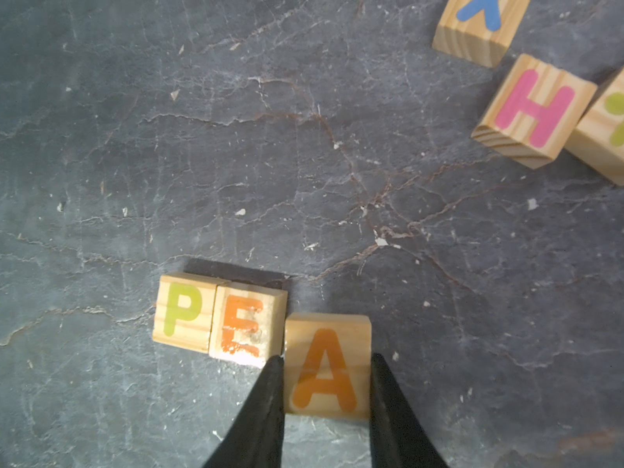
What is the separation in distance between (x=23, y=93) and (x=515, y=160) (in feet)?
0.953

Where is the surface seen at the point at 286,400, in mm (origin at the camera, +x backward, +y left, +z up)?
(-83, 8, -48)

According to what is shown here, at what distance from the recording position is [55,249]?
0.166 meters

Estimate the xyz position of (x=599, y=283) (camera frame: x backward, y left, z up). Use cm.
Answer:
(-9.8, -11.6, -1.9)

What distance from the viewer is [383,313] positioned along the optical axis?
0.118m

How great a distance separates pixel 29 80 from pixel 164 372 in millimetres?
196

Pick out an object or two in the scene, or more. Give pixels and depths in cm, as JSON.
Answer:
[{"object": "block", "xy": [326, 377], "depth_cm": 8.1}]

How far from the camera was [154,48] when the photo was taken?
0.157 metres

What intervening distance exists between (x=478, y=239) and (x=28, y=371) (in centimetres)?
25.5

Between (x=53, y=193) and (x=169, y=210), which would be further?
(x=53, y=193)

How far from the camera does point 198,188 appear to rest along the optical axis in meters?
0.145

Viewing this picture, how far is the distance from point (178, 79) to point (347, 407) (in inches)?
6.76

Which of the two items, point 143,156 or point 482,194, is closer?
point 482,194

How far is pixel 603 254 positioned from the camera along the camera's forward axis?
9.9cm

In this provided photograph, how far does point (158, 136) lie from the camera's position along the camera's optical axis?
153 millimetres

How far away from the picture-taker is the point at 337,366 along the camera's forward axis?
0.081 m

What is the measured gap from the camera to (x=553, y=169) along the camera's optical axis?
0.342 feet
